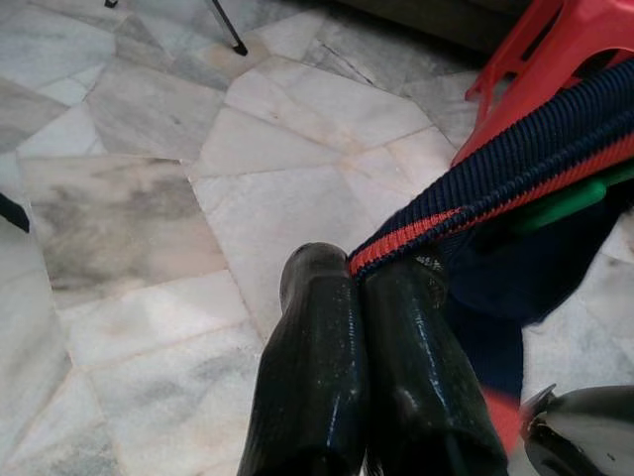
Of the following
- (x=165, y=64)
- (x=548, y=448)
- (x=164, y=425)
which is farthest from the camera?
(x=165, y=64)

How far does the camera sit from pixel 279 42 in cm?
111.7

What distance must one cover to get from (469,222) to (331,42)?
47.71 inches

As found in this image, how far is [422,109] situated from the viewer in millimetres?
1075

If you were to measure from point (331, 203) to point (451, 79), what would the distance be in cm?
58.0

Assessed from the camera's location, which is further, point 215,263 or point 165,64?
point 165,64

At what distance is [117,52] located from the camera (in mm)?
1015

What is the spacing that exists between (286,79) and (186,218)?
475 mm

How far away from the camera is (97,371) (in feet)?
2.202

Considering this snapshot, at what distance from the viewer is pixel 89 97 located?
0.938 meters

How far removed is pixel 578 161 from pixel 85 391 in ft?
2.545

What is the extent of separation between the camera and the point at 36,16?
1.034m

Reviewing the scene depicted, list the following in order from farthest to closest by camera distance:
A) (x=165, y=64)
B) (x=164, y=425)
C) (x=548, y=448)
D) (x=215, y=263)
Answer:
(x=165, y=64)
(x=215, y=263)
(x=164, y=425)
(x=548, y=448)

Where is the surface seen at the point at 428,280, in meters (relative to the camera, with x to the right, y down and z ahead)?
(0.019, 0.008, 0.071)

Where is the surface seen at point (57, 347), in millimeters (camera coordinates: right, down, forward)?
(-451, 188, 681)

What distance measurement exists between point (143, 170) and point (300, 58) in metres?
0.531

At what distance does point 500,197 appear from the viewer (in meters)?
0.070

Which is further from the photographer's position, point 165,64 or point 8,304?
point 165,64

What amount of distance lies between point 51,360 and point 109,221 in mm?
275

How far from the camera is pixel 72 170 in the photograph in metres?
0.848

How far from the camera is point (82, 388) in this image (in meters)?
0.657

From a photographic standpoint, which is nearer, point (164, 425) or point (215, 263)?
point (164, 425)

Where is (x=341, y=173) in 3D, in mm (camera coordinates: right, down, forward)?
(46, -150, 935)
